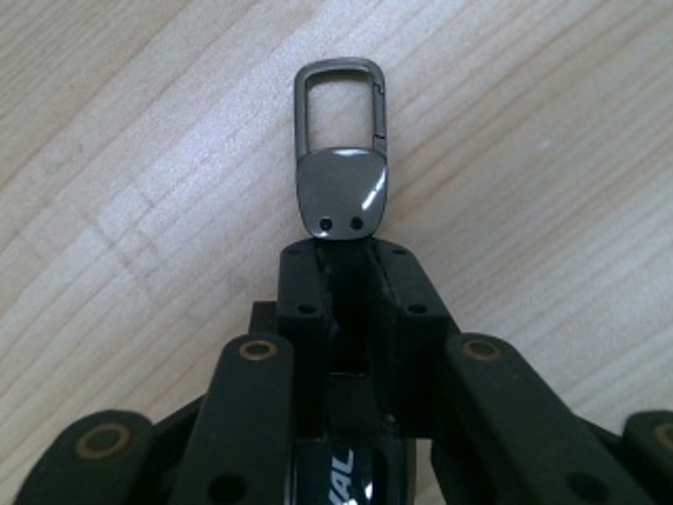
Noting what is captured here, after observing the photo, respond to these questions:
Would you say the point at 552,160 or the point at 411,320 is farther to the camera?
the point at 552,160

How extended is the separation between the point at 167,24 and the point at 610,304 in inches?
5.23

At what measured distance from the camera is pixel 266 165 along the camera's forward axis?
0.378 feet

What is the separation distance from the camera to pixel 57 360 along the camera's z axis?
123mm

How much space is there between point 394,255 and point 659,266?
7.7 centimetres

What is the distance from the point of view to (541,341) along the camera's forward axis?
0.13m

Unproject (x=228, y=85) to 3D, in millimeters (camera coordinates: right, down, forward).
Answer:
(-27, -41, 111)

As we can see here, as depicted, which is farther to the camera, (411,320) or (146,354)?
(146,354)

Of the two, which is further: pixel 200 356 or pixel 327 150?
pixel 200 356

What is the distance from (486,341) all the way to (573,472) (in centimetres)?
2.7

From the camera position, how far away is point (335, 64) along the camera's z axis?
109 mm

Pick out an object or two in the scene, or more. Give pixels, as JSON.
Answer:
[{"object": "dark metal keyring clip", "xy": [341, 144]}]

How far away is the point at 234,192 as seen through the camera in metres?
0.12

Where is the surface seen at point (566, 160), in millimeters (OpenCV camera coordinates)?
(56, -23, 117)

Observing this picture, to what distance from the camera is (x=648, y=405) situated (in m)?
0.13

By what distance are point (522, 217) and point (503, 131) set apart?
0.02 metres

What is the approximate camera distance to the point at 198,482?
4.8 centimetres

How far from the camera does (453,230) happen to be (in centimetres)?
12.0
